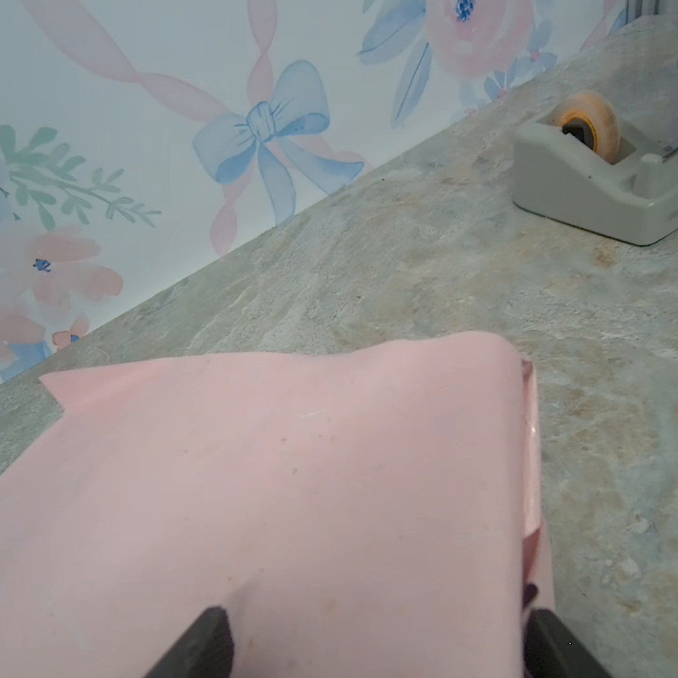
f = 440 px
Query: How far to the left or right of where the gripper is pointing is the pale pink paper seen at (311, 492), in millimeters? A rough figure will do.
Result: 18 millimeters left
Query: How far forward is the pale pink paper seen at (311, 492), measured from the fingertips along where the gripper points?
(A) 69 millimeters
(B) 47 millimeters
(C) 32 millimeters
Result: C
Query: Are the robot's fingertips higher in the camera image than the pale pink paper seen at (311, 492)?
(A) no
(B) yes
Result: A
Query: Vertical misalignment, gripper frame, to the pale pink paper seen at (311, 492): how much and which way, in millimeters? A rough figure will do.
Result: 9 millimeters up
